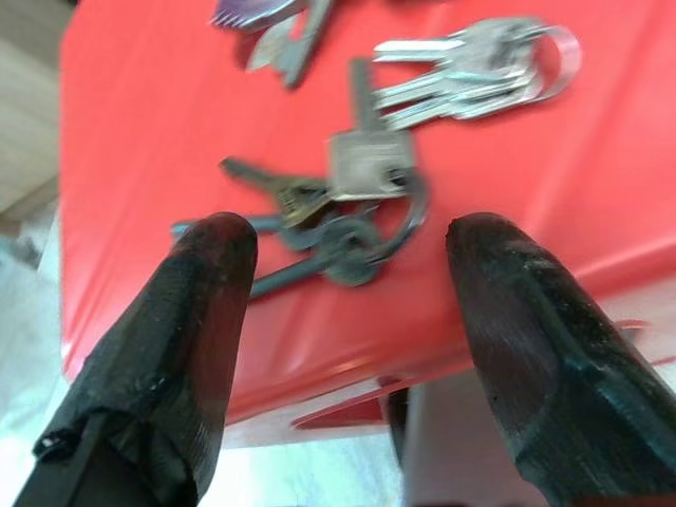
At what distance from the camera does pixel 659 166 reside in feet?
0.289

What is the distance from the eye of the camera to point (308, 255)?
11.5 cm

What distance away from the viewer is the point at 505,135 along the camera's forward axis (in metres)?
0.103

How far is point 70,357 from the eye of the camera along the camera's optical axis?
0.164 m

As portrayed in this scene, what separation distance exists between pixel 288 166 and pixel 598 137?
8.1 cm

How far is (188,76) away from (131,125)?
0.036 m

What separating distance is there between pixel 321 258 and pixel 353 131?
1.34 inches

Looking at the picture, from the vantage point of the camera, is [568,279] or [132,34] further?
[132,34]

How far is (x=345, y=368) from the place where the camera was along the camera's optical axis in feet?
0.361

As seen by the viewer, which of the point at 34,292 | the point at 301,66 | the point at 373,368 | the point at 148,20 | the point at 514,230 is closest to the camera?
the point at 514,230

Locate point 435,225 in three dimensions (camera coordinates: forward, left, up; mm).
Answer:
(106, -24, 6)

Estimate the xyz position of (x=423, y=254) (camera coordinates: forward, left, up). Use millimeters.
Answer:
(105, -21, -1)

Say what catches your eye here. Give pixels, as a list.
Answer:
- ring [420, 208]

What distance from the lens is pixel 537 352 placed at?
63mm

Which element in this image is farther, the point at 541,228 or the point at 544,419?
the point at 541,228

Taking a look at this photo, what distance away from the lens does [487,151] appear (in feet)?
0.340

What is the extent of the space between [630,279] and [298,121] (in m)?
0.097

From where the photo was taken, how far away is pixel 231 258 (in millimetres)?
82
